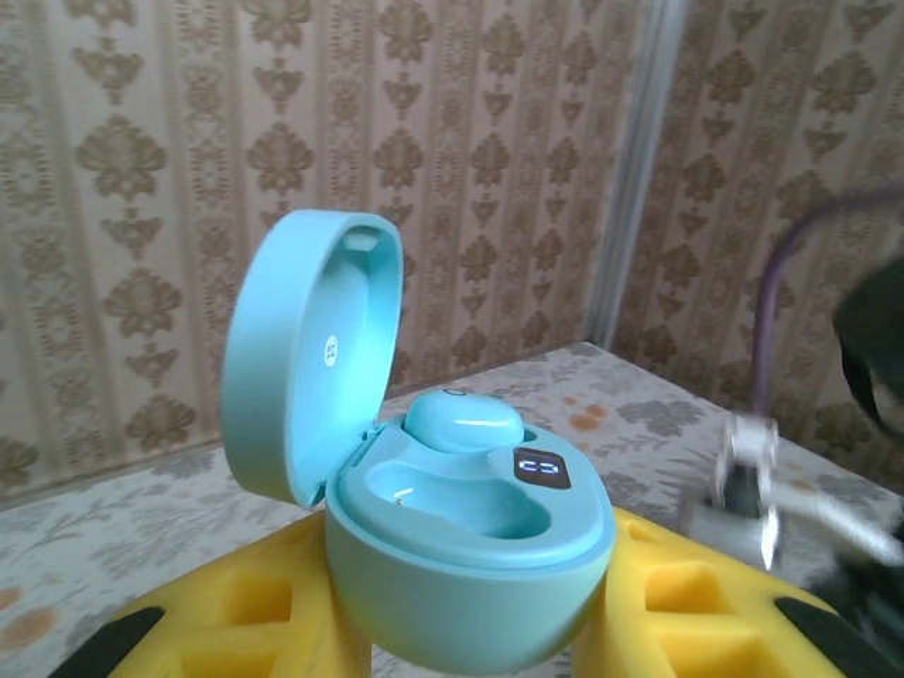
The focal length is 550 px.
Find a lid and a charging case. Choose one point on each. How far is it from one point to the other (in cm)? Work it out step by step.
Lid: at (290, 359), depth ≈ 5.7 cm
Charging case: at (482, 592), depth ≈ 5.8 cm
Gap in the image plane ≈ 3.2 cm
Depth gap = 5.8 − 5.7 = 0.1 cm
Total distance = √(gap in the image plane² + depth gap²) = √(3.2² + 0.1²) = 3.2 cm
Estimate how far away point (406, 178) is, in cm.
65.9
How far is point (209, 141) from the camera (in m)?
0.513
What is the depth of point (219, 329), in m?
0.587
